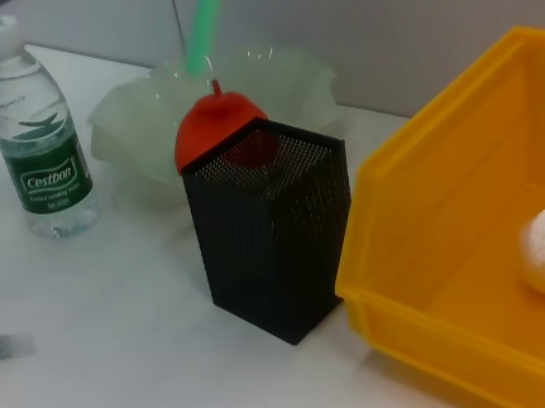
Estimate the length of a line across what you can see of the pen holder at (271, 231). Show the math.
True span ~ 12.9 cm
Edges: (251, 323), (273, 121)
Span in the image = sqrt((273 - 251)**2 + (323 - 121)**2) = 203 px
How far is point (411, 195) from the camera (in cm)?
43.3
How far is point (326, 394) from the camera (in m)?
0.434
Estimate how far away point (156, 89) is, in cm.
72.5
